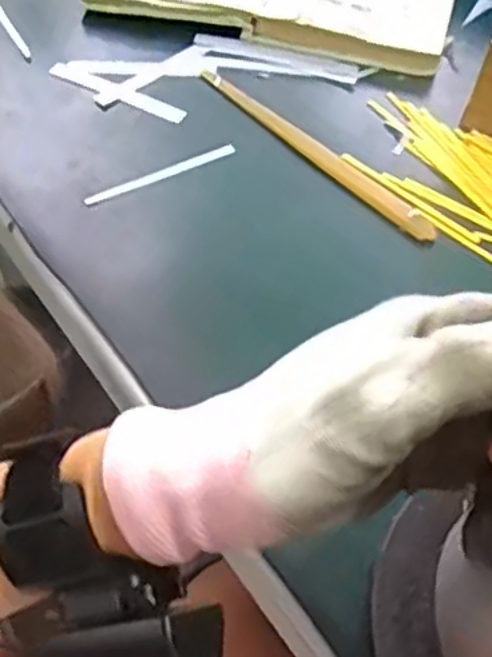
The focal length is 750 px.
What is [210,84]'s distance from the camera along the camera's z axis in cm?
56.2

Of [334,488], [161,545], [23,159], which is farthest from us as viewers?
[23,159]

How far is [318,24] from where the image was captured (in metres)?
0.572

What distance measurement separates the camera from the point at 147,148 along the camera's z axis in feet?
1.723

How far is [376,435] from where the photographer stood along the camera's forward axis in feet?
0.622

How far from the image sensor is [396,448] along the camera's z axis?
0.631 feet

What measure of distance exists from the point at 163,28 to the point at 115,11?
43mm

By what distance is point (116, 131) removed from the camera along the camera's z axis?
53.4 centimetres

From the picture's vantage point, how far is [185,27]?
592mm

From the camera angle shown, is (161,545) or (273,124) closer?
(161,545)

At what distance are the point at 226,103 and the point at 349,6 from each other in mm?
127

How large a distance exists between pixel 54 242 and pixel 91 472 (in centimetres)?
29.0

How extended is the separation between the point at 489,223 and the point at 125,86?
0.274 m

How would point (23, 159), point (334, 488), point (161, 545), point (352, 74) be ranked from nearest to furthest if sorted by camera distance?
point (334, 488) → point (161, 545) → point (23, 159) → point (352, 74)

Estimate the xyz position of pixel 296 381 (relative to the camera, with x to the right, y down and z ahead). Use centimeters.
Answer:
(1.4, 1.5, 20.6)

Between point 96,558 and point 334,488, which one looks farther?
point 96,558

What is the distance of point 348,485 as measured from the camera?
0.646 feet

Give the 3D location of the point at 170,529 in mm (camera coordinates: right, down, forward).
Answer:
(-23, 61, 225)

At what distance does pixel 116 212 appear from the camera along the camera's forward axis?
499mm

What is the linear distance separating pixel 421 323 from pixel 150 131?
37.4cm

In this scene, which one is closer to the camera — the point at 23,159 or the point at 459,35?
the point at 23,159

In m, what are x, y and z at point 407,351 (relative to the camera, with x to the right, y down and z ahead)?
(0.041, 0.006, 0.197)

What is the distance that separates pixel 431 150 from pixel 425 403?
381 mm
